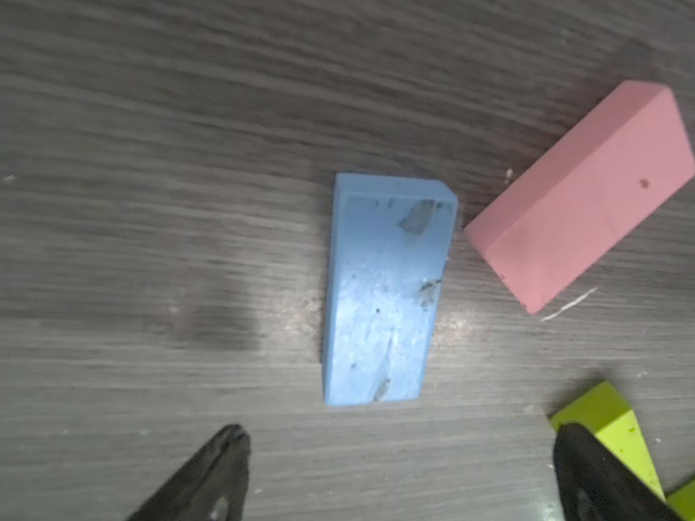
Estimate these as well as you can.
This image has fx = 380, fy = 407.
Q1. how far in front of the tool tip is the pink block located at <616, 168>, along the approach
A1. approximately 27 millimetres

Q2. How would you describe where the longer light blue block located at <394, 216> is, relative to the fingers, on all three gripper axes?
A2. left 0 millimetres, up 53 millimetres and forward 16 millimetres

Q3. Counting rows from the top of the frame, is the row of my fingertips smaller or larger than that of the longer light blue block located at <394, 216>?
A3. larger

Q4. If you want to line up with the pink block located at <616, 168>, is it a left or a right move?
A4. right

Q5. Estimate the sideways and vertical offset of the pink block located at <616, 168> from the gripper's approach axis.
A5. right 54 millimetres and up 60 millimetres

